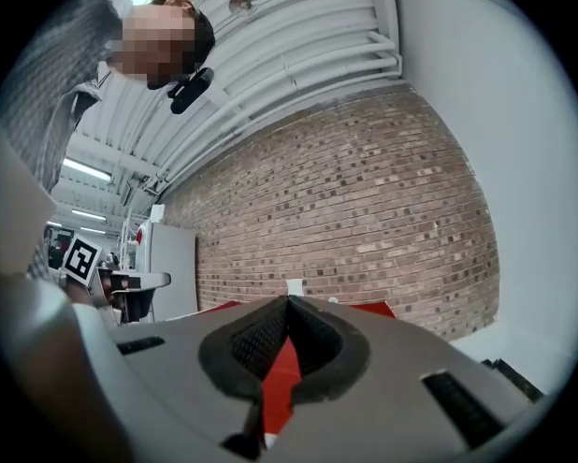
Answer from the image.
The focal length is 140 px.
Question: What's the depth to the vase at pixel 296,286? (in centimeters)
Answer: Approximately 63.1 cm

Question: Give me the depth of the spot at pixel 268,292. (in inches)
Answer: Approximately 41.0 in

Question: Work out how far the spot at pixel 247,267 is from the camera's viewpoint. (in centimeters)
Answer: Approximately 115.5 cm

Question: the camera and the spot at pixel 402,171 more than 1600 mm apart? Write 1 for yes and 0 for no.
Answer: 0

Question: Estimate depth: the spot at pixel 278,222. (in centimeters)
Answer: Approximately 109.3 cm

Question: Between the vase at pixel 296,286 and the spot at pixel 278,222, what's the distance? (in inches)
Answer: Approximately 22.8 in

